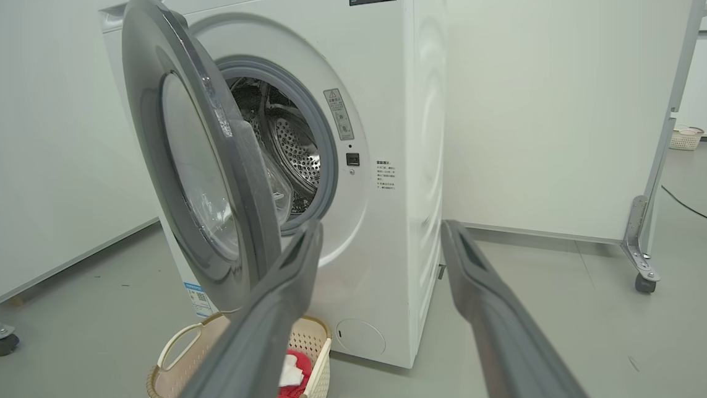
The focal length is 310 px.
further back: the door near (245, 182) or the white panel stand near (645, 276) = white panel stand
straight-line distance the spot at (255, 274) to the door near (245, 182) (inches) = 3.9
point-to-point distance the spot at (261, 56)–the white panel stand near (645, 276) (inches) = 39.0
